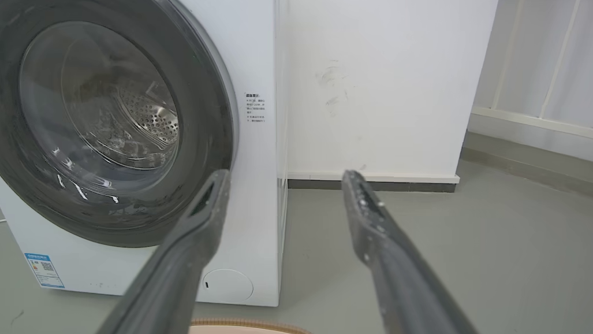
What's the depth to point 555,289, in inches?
Approx. 29.8in

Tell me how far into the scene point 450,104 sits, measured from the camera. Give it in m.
Approx. 1.073m

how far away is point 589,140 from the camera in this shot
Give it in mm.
Approx. 1402mm

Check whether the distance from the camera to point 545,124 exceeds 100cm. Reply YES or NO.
YES

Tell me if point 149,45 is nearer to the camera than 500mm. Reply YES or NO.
YES

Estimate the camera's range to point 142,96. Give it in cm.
Approx. 49.7cm

